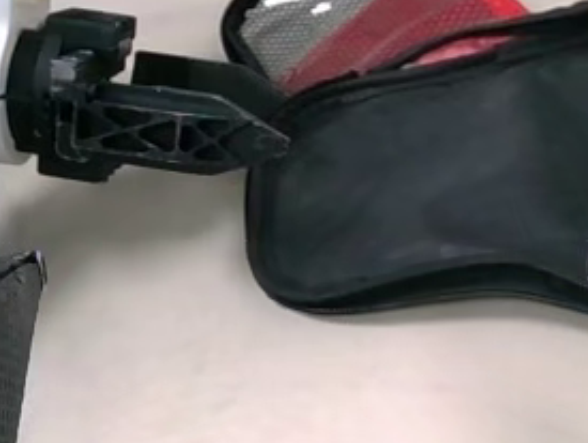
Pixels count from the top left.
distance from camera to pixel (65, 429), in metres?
0.300 metres
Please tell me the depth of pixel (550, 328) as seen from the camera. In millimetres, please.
277 millimetres
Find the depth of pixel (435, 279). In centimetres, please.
28.4 centimetres
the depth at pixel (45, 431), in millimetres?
301 millimetres
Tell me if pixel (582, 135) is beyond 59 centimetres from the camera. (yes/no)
no
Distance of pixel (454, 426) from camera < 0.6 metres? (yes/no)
yes
